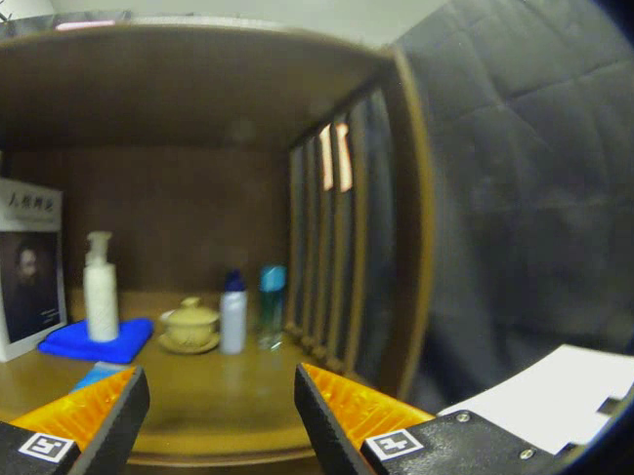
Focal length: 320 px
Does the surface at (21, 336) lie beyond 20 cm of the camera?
Yep
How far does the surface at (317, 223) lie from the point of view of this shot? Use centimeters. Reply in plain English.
The z-distance from the camera to the surface at (317, 223) is 42.4 cm.
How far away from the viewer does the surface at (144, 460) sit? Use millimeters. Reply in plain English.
From the lens, the surface at (144, 460) is about 152 mm away.
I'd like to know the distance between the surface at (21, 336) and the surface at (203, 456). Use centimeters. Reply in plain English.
As the crow flies, the surface at (21, 336) to the surface at (203, 456) is 30.2 cm.
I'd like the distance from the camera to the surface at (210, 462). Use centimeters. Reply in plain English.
The range from the camera to the surface at (210, 462) is 17.0 cm.
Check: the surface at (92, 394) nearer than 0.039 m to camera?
Nope
